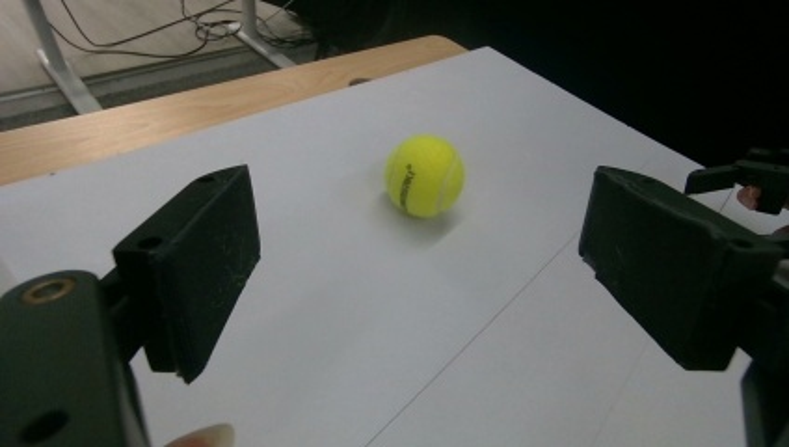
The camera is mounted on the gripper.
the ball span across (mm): 64
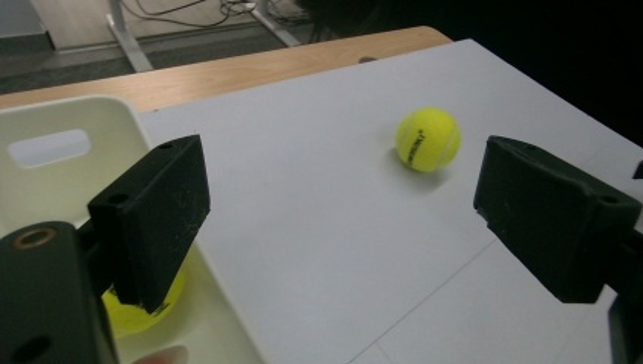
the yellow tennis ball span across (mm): 62
